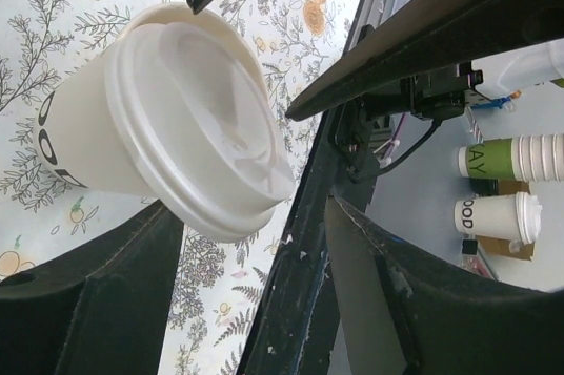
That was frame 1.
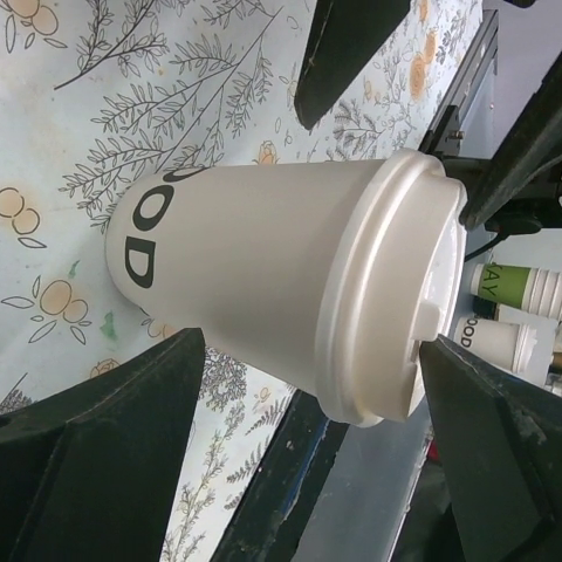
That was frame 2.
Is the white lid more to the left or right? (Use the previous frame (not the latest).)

left

